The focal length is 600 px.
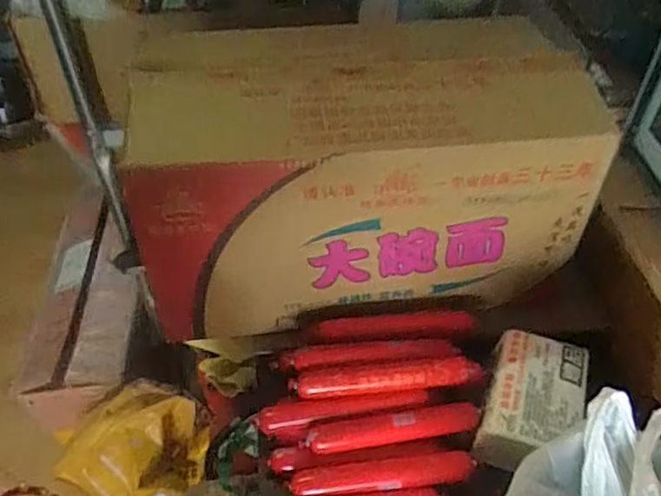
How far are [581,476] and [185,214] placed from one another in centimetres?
38.5

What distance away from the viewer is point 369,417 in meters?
0.576

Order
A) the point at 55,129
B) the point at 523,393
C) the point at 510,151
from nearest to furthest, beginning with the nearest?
1. the point at 510,151
2. the point at 523,393
3. the point at 55,129

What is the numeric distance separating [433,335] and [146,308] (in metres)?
0.745

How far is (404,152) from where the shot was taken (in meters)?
0.505

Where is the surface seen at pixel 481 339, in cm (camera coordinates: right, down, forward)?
(15.9, 9.6, 63.1)

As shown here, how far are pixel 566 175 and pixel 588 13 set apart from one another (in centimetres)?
39.0

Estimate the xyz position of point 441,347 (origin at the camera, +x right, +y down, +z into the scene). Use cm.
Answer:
(11.2, 10.0, 60.3)

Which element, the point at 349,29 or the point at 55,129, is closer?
the point at 349,29

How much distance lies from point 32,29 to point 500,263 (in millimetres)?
782

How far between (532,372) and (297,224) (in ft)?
0.879

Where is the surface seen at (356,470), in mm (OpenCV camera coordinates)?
(24, 206, 560)

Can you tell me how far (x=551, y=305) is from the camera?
0.668 m

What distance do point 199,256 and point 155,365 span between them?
2.863 feet

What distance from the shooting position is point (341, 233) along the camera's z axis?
0.572 metres

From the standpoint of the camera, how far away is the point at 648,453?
44.3cm

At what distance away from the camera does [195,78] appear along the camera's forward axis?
0.647m

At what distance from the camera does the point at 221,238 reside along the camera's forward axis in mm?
556

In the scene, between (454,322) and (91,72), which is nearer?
(454,322)

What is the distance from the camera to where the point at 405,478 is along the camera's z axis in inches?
21.75

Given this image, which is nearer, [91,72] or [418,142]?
[418,142]

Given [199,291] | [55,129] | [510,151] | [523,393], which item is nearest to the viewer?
[510,151]

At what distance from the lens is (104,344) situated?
127.7cm
